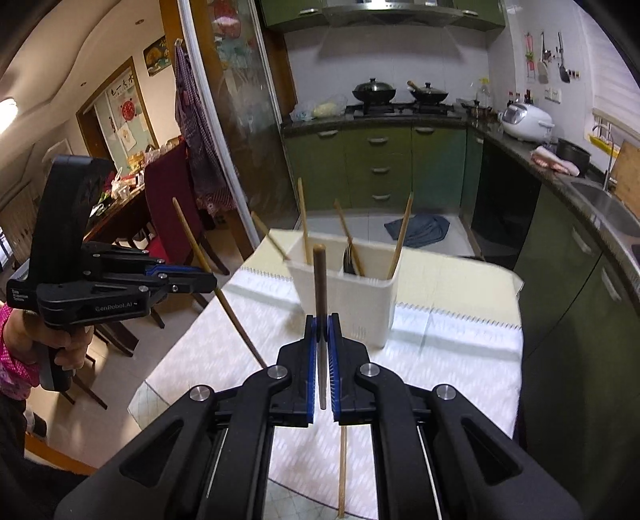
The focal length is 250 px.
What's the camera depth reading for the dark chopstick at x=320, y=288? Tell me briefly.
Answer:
4.3 inches, roughly.
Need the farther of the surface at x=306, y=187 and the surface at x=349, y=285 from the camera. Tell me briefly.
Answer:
The surface at x=306, y=187 is deeper.
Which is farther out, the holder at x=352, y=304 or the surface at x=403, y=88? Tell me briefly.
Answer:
The surface at x=403, y=88 is farther.
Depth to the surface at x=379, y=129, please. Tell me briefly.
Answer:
About 55.6 inches from the camera.
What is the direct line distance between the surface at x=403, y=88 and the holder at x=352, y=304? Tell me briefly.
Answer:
Somewhere around 82.0 inches.
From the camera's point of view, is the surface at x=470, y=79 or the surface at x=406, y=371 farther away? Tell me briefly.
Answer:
The surface at x=470, y=79 is farther.
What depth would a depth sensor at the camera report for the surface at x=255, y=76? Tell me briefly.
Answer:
45.8 inches.
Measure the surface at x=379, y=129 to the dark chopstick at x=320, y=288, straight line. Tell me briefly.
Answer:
Straight line: 64.3 inches.
